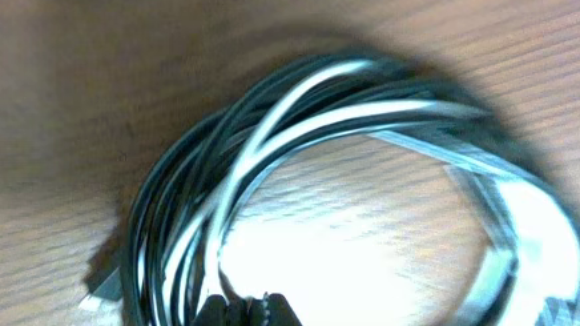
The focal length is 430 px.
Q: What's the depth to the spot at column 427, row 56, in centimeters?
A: Approx. 13.5 cm.
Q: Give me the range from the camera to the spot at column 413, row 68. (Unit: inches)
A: Approx. 5.3 in.
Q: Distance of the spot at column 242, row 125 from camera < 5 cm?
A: No.
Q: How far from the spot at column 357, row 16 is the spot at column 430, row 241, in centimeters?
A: Approx. 7.5 cm.
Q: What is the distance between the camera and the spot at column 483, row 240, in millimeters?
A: Approx. 150 mm.
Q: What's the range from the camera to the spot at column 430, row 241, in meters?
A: Approx. 0.146 m.
